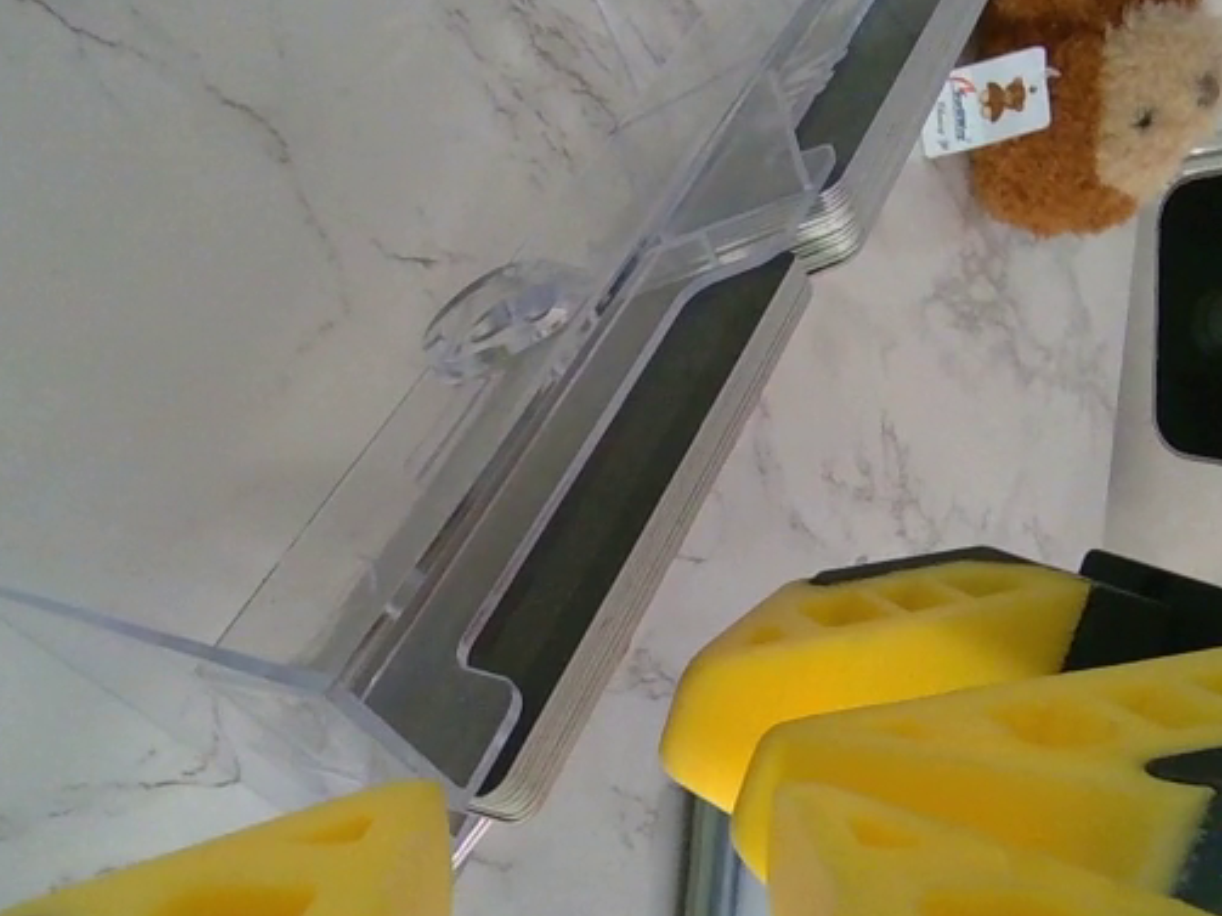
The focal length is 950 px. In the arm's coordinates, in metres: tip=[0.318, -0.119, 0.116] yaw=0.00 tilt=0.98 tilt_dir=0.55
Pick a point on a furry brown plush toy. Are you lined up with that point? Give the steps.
Furry brown plush toy: at (1135, 54)
Spot straight below the gripper: (528, 805)
Offset right in the picture ≈ 0.377 m
Offset up in the picture ≈ 0.209 m
Picture right, in the arm's axes = (cos(yaw), sin(yaw)) = (cos(0.00), sin(0.00)) = (1.000, 0.000)
Picture up, in the arm's axes = (-sin(yaw), cos(yaw)) = (0.000, 1.000)
Move = offset right × picture right + offset up × picture up = 0.377 × (1.000, 0.000) + 0.209 × (0.000, 1.000) = (0.377, 0.209) m
Target = tip + move = (0.318, -0.119) + (0.377, 0.209) = (0.695, 0.090) m
Distance to move = √(0.377² + 0.209²) = 0.431 m
Lined up (within 0.02 m)? 0.431 ≥ 0.02, so no
